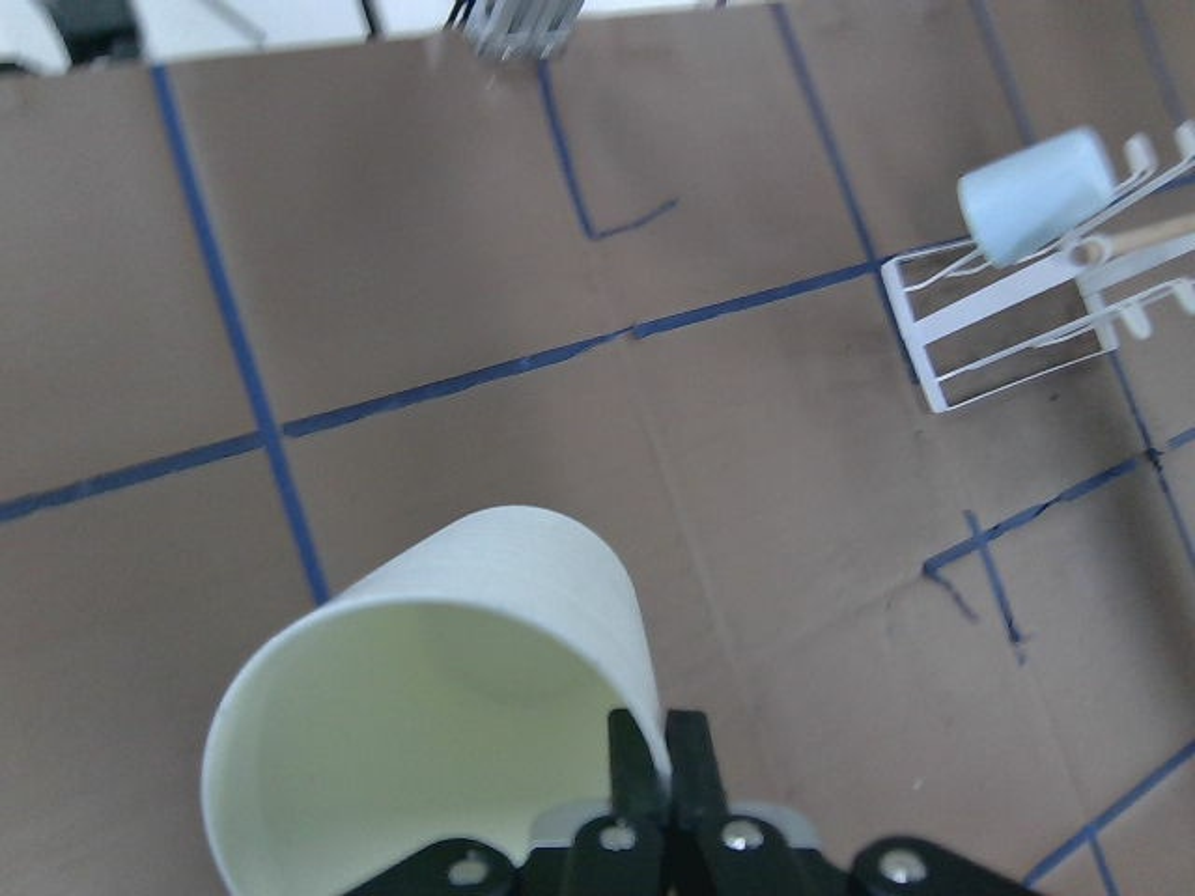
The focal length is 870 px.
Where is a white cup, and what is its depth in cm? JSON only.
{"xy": [1022, 200], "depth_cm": 62.0}
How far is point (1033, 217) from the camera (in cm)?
62.0
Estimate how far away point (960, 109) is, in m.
0.81
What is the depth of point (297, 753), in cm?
17.3
